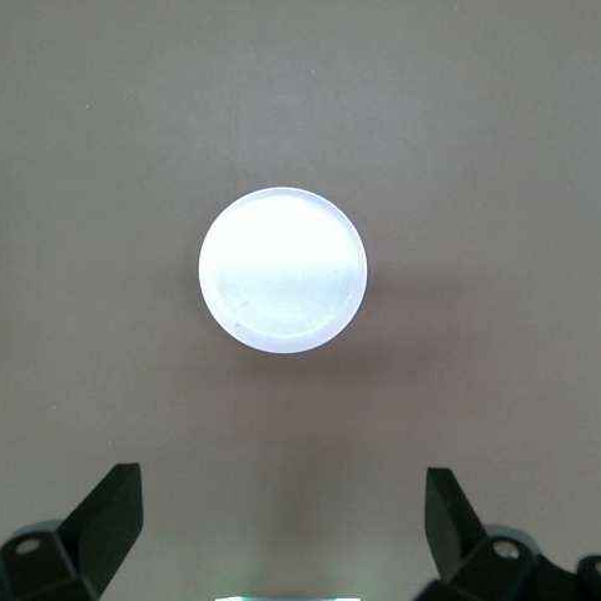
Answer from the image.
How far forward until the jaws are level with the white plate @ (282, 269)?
39.1 cm
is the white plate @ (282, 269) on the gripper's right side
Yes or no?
no
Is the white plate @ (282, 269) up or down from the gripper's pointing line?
up
